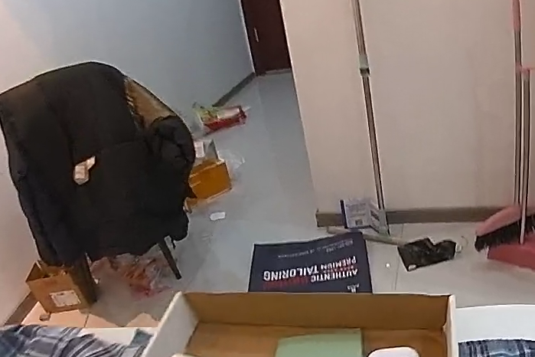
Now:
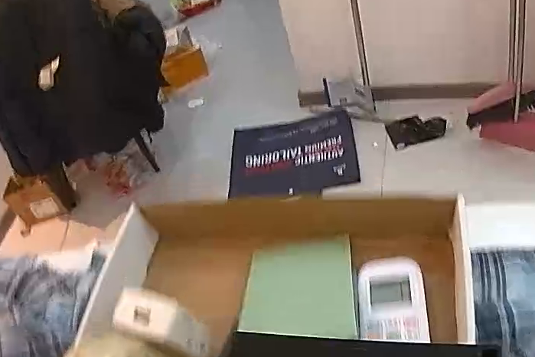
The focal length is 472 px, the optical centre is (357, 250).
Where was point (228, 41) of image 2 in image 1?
[251, 158]
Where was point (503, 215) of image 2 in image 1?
[491, 315]
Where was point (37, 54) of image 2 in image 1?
[73, 149]
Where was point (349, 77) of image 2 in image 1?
[365, 200]
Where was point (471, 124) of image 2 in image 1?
[479, 246]
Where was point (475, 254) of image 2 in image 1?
[465, 345]
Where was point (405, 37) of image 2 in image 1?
[418, 163]
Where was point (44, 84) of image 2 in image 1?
[79, 179]
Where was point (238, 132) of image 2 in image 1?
[258, 247]
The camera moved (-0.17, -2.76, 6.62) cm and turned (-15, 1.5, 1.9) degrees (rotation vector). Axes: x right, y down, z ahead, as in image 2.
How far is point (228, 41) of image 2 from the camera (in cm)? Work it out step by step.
Match in image 1: (251, 158)
Lens distortion: too large to triangulate
Depth by eye: about 228.8 cm
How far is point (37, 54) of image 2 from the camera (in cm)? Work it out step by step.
Match in image 1: (73, 149)
Lens distortion: too large to triangulate
Depth by eye: about 104.3 cm
